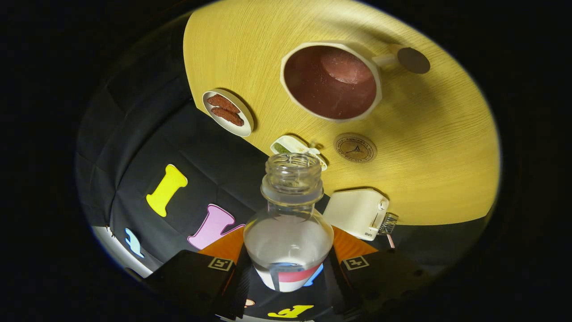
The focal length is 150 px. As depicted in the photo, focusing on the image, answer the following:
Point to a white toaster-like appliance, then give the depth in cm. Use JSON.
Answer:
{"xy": [357, 212], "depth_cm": 33.6}

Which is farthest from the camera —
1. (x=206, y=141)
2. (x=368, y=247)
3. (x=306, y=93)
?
(x=206, y=141)

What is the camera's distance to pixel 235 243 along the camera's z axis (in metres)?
0.095

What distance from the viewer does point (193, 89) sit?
0.372 m

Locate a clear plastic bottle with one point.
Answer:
[289, 223]

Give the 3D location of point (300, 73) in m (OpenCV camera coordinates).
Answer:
(0.010, -0.104, 0.114)

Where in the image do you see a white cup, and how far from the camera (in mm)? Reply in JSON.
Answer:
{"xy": [331, 81], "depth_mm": 148}

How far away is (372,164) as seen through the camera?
0.990 ft

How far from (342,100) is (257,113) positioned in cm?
27.8

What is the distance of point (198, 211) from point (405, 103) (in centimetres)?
80.1

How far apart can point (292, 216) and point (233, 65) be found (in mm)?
341

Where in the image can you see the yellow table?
(438, 169)

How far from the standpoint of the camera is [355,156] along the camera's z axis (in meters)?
0.304

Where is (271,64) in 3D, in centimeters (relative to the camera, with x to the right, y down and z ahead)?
(-3.2, -20.6, 19.4)

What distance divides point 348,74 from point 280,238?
21.1cm

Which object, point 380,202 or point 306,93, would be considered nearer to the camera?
point 306,93

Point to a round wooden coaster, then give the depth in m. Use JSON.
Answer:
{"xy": [355, 147], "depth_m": 0.280}

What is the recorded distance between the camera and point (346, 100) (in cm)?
13.6

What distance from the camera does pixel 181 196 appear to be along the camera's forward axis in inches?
21.94

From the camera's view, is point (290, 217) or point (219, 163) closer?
point (290, 217)

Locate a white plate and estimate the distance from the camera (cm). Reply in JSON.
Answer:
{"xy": [245, 128], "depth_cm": 45.1}

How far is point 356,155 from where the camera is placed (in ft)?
0.993

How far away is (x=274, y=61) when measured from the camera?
0.186 m
